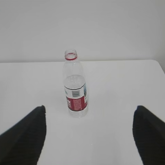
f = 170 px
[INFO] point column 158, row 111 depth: 20.8 in
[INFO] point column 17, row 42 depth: 29.6 in
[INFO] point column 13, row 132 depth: 3.3 in
